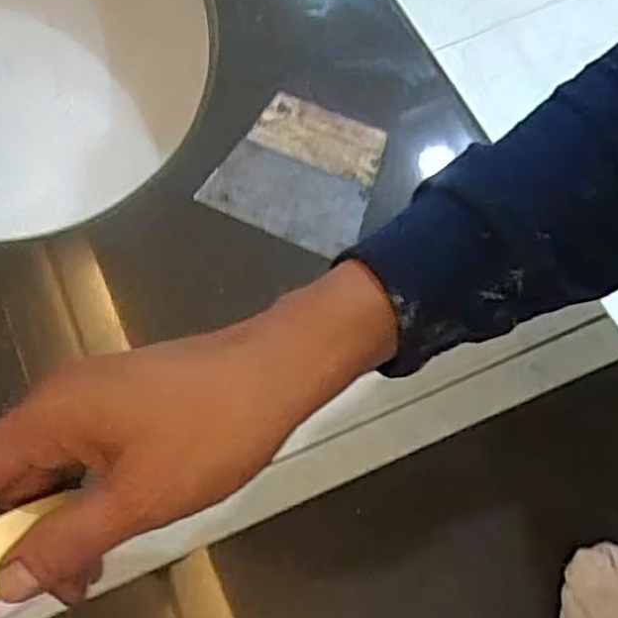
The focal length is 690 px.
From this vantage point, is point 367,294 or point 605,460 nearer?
point 367,294

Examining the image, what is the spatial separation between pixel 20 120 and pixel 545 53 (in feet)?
4.32

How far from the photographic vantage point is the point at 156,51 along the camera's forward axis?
0.89m

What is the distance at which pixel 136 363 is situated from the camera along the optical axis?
9.59 inches

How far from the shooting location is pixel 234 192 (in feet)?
1.51

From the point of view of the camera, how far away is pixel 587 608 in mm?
377

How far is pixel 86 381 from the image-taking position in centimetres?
23.8

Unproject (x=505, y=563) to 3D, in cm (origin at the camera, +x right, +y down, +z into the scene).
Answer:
(10.5, 13.8, 39.7)

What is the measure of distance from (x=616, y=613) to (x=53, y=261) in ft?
1.27

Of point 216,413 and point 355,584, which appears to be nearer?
point 216,413

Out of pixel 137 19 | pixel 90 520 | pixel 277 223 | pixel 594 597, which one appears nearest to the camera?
pixel 90 520

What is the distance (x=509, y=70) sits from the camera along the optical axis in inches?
63.33

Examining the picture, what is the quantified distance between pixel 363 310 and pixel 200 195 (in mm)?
233

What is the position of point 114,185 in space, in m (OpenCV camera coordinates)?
(-0.207, -0.131, 0.709)

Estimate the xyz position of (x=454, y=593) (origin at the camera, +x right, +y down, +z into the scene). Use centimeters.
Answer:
(7.7, 15.4, 39.4)

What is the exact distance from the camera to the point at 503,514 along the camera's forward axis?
40.3 cm

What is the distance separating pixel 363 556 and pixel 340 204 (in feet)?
0.72

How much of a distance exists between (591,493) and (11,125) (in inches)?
24.11

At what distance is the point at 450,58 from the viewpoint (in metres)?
1.55

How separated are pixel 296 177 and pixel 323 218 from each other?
0.04 metres

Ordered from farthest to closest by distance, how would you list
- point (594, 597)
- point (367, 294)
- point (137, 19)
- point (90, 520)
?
point (137, 19)
point (594, 597)
point (367, 294)
point (90, 520)

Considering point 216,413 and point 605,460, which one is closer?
point 216,413

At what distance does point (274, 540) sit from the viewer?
39.4 cm
